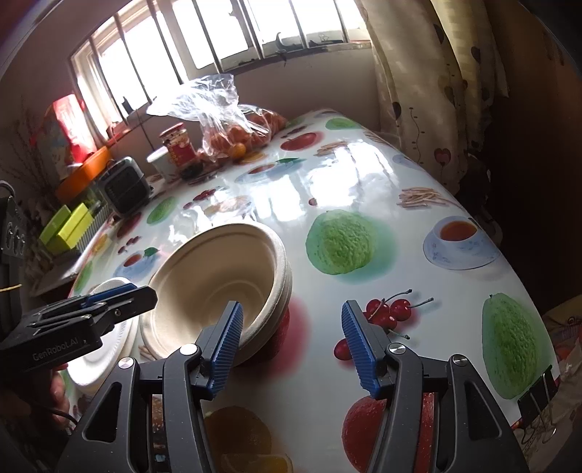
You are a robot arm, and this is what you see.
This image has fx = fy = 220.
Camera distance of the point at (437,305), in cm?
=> 14.5 centimetres.
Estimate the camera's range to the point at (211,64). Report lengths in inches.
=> 21.6 inches.
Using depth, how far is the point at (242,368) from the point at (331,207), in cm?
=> 19.9 centimetres.
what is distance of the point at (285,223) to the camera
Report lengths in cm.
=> 26.9 centimetres.
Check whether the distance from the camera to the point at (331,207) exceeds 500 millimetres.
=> Nope.
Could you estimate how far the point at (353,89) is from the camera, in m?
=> 0.573 metres.
